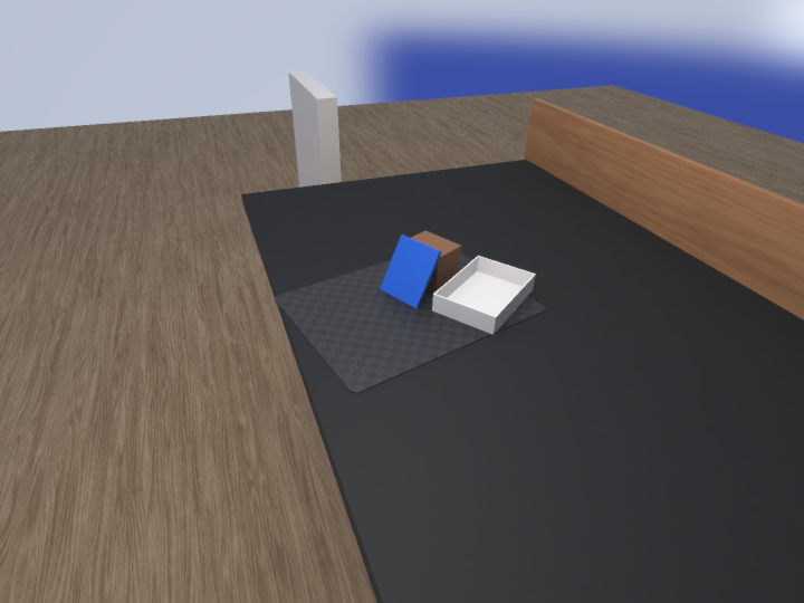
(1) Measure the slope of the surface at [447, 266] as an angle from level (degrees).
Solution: 90°
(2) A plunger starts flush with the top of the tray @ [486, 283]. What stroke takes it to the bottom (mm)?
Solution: 36 mm
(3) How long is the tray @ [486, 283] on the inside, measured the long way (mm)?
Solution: 181 mm
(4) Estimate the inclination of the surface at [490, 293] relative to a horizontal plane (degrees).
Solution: 0°
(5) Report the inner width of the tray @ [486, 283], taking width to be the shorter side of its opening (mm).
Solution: 126 mm
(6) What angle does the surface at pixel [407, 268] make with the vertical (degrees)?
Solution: 31°
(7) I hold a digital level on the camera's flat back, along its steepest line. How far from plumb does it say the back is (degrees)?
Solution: 34°
